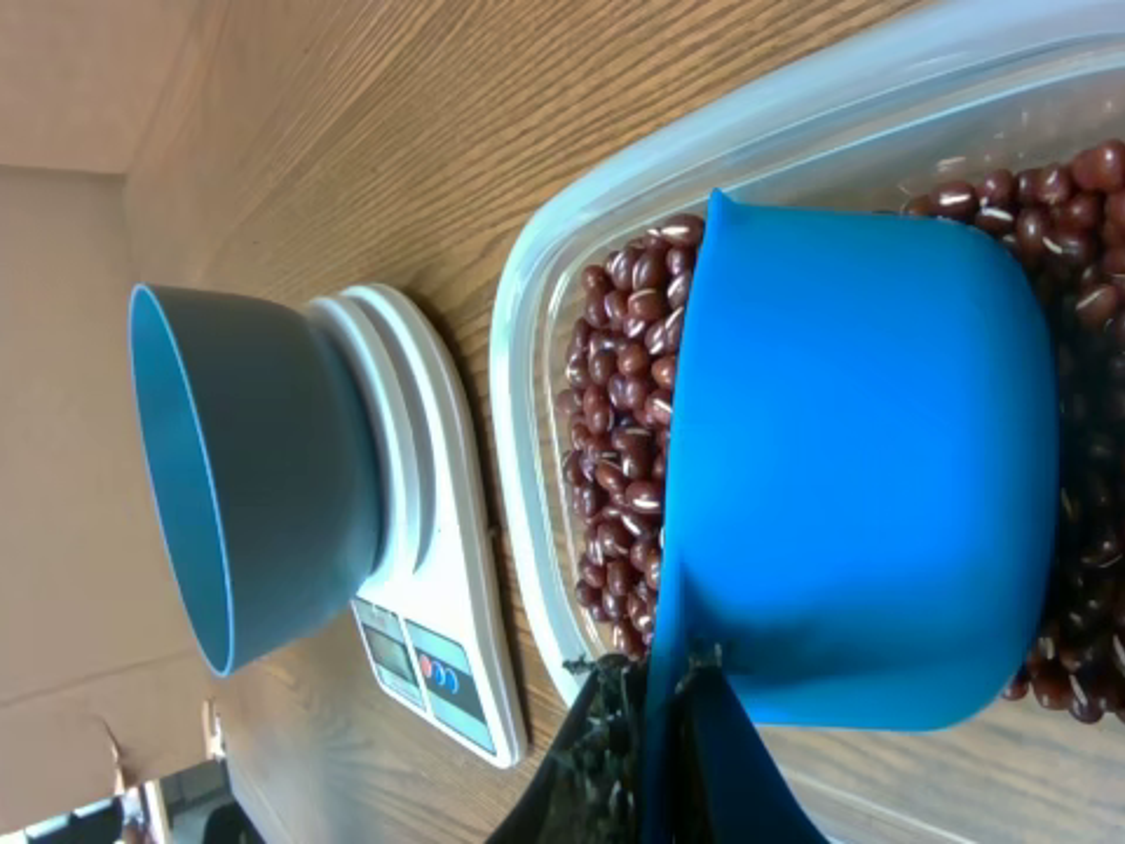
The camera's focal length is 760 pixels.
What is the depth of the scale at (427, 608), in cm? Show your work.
Real size ≈ 21.8 cm
Opposite edges: (373, 284), (449, 734)
Apparent size = √((449 − 373)² + (734 − 284)²) = 456 px
Distance = focal length × real size ÷ apparent size = 760 × 21.8 ÷ 456 = 36.3 cm
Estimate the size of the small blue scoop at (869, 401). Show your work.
Real size ≈ 7.1 cm
Opposite edges: (840, 726), (886, 217)
Apparent size = √((886 − 840)² + (726 − 217)²) = 511 px
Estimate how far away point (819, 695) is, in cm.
9.8
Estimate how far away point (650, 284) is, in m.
0.131
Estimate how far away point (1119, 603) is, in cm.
10.6
